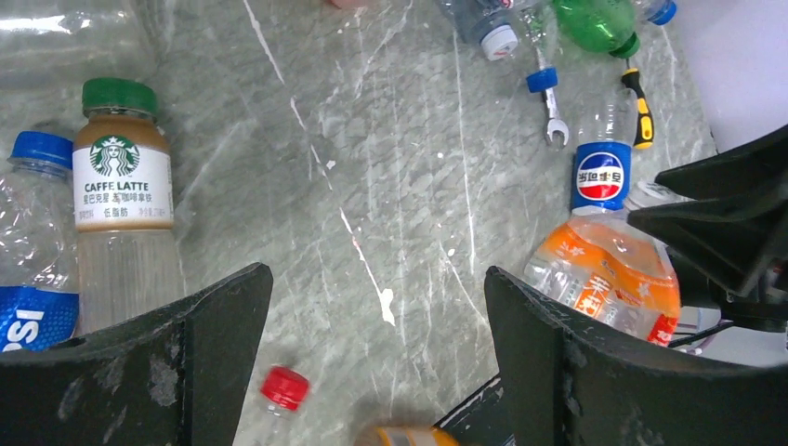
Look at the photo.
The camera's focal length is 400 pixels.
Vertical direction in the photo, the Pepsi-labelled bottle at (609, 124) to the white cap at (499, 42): up.
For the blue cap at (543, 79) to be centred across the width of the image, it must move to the left.
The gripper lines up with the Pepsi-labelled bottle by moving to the right.
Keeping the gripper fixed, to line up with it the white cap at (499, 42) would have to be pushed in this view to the left.
